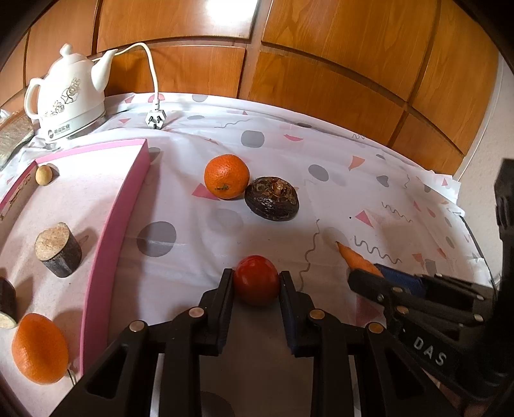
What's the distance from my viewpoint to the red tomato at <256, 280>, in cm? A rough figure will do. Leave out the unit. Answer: 10
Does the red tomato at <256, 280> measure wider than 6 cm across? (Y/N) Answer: N.
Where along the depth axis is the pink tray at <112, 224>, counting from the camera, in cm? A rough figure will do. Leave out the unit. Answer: 10
